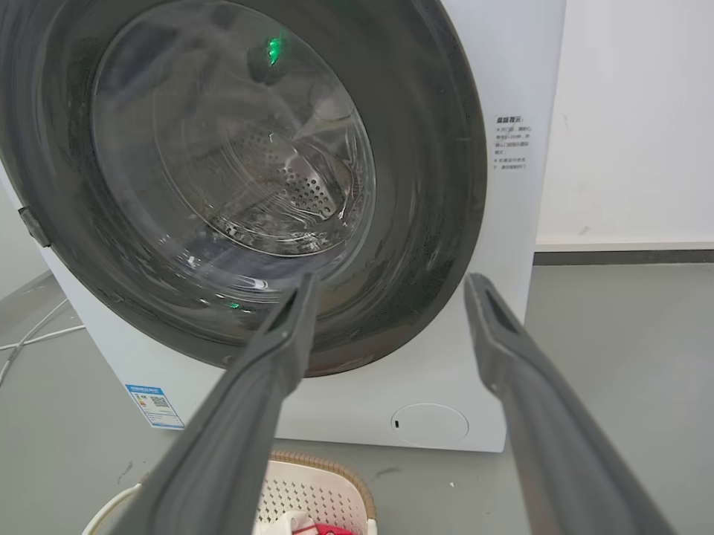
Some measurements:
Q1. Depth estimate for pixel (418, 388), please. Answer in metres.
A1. Roughly 0.511m from the viewpoint.

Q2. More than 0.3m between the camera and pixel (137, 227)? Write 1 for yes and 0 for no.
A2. 1

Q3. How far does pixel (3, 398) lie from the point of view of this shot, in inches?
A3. Depth: 34.3in.

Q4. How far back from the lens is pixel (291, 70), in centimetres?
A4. 35.1cm or so.

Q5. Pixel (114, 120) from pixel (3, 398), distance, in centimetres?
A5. Approximately 86.2cm.

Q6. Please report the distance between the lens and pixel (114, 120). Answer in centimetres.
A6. Looks like 40.2cm.

